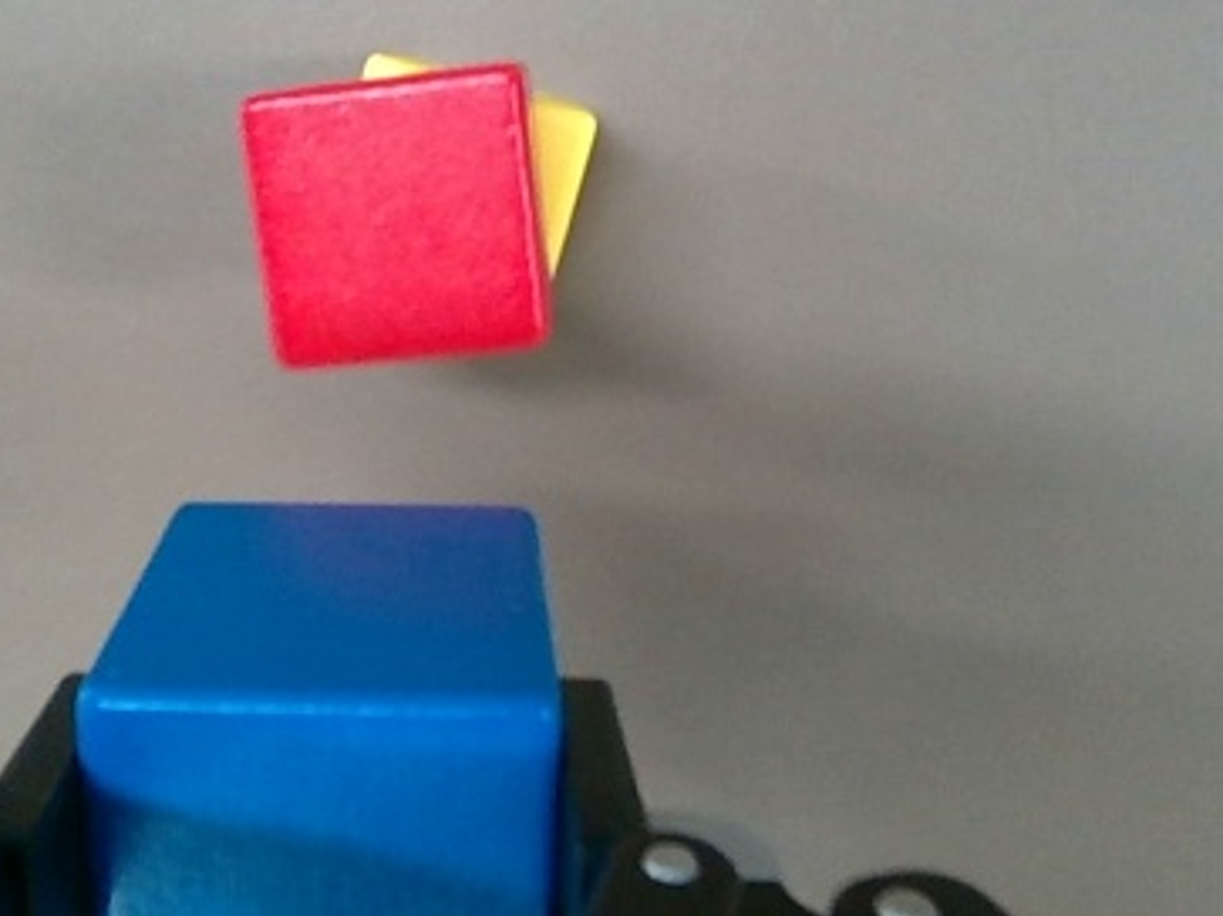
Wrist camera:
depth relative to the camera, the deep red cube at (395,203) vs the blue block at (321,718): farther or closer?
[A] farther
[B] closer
A
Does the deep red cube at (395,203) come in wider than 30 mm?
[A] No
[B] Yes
B
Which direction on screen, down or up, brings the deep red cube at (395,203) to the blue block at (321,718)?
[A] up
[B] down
B
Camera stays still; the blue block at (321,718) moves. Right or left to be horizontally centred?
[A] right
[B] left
A
